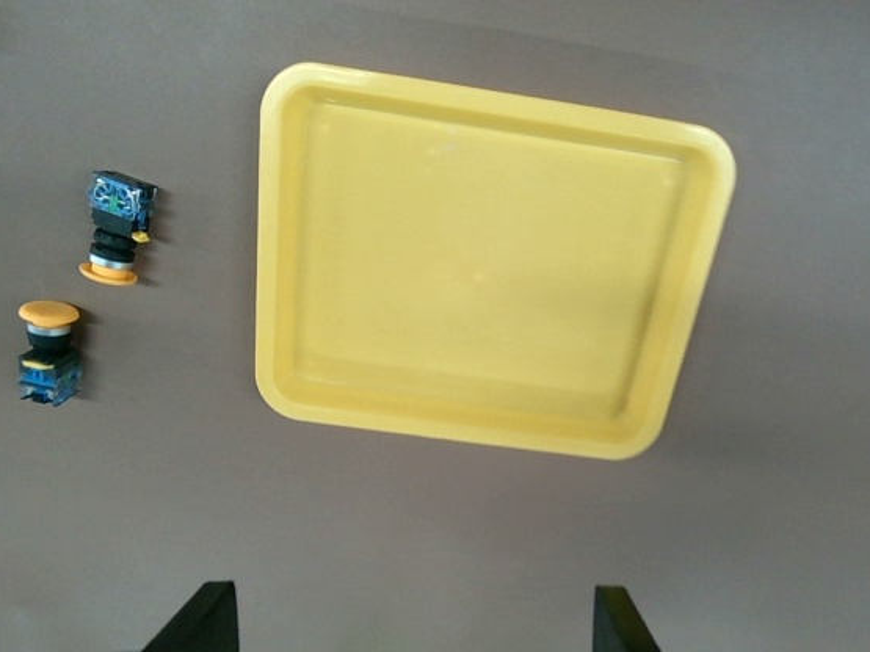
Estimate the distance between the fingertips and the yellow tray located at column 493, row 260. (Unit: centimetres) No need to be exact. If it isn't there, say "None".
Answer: The distance separating the yellow tray located at column 493, row 260 from the fingertips is 35 cm.
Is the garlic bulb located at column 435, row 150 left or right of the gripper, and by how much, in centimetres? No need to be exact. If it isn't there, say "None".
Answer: None
